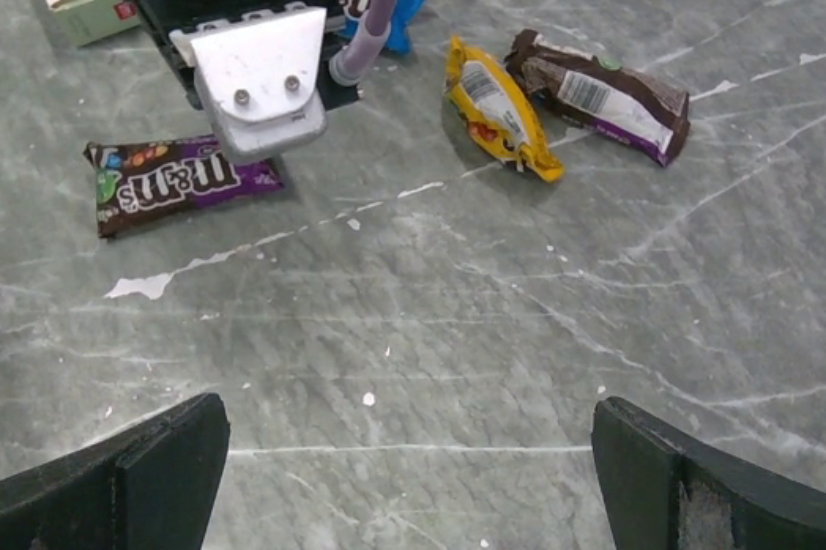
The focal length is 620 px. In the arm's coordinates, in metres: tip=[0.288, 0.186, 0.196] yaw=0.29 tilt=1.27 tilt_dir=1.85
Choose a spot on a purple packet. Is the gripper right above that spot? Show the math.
Purple packet: at (145, 180)
Spot straight below the gripper: (413, 501)
Error right in the picture ≈ -0.162 m
Error up in the picture ≈ 0.180 m
Picture right, in the arm's axes = (cos(yaw), sin(yaw)) = (cos(0.29), sin(0.29)) = (0.958, 0.286)
Picture up, in the arm's axes = (-sin(yaw), cos(yaw)) = (-0.286, 0.958)
Move = error right · picture right + error up · picture up = -0.162 · (0.958, 0.286) + 0.180 · (-0.286, 0.958) = (-0.207, 0.126) m
Target = tip + move = (0.288, 0.186) + (-0.207, 0.126) = (0.081, 0.312) m
Distance to move = √((-0.207)² + 0.126²) = 0.242 m
Lined up (within 0.02 m)? 0.242 ≥ 0.02, so no
